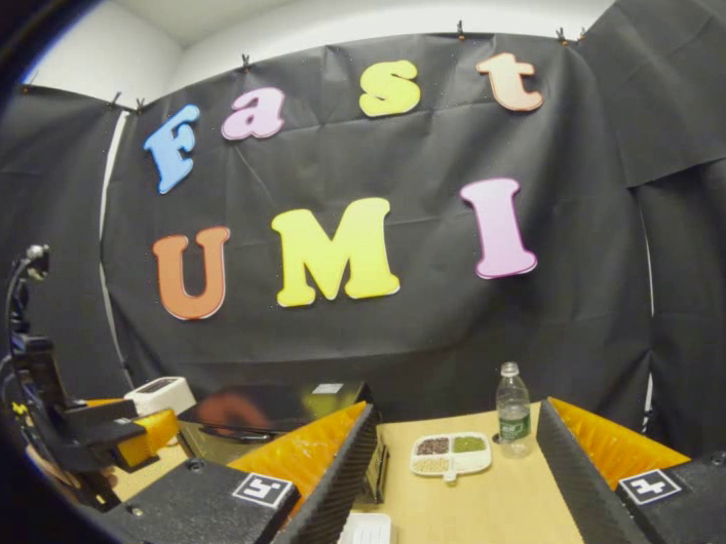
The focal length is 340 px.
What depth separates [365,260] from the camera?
921mm

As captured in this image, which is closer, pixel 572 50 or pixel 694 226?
pixel 694 226

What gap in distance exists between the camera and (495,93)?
865 mm

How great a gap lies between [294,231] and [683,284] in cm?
111.5

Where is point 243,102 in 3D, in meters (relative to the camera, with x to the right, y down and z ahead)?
(-0.479, -0.687, 1.016)

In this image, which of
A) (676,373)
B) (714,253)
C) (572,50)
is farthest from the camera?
(572,50)

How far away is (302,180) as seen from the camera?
3.179 ft

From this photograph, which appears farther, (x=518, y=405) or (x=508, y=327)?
(x=508, y=327)

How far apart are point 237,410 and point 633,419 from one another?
1140 millimetres

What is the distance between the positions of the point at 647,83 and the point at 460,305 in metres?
0.947

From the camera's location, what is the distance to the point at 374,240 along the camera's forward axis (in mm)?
923

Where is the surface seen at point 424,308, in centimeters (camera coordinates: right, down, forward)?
(16.4, 11.2, 87.3)

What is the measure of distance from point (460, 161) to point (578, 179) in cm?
36.9

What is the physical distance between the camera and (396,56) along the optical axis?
0.932 metres

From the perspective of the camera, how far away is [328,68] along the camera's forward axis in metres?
0.967

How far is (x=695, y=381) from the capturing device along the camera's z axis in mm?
483

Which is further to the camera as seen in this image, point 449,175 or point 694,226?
point 449,175

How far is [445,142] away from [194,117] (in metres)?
0.939

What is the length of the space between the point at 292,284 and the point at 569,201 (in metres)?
0.856

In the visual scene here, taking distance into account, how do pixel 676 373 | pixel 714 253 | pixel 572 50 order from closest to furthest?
pixel 714 253, pixel 676 373, pixel 572 50

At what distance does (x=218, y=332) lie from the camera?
3.061ft

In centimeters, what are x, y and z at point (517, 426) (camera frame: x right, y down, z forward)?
(26.8, 33.0, 50.2)

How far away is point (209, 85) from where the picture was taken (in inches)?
40.34
